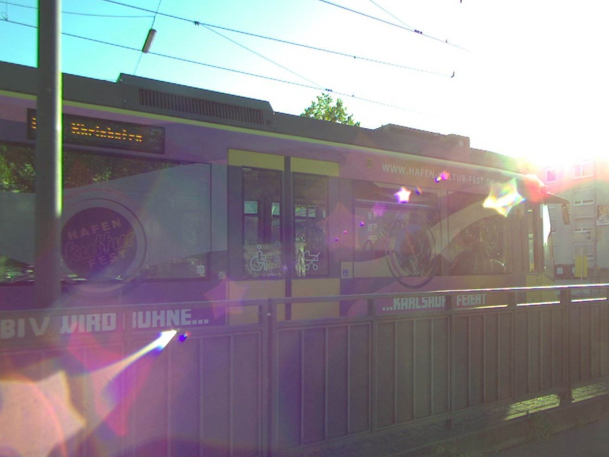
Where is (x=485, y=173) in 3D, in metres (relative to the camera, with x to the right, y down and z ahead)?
(2.97, -0.86, 7.55)

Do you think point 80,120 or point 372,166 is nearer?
point 80,120

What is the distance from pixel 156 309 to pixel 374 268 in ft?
9.54

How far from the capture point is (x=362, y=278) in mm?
6128

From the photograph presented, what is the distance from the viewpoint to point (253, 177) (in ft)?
25.6

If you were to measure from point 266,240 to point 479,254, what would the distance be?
4.54 m

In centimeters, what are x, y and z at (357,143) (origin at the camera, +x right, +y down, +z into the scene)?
(74, -112, 643)

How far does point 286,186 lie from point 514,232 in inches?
159

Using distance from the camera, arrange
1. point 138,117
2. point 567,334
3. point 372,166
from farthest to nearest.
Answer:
point 372,166, point 138,117, point 567,334

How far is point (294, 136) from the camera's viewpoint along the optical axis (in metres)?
5.78

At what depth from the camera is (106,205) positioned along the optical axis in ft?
15.0

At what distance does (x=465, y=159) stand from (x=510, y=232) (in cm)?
149

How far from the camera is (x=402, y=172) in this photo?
6601 mm

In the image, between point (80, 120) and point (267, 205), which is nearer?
point (80, 120)

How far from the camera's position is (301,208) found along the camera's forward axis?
20.7ft

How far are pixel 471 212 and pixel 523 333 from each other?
3.86 meters

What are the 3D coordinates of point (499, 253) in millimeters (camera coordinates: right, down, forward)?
(3383, 420, 7909)

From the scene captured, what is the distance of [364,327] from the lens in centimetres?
600

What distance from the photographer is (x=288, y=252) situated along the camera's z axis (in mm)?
5651

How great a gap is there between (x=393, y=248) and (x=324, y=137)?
1.75 metres

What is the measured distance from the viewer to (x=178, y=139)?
4993 mm

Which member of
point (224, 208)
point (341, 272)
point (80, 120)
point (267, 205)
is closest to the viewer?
point (80, 120)

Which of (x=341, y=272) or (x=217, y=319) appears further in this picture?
(x=341, y=272)
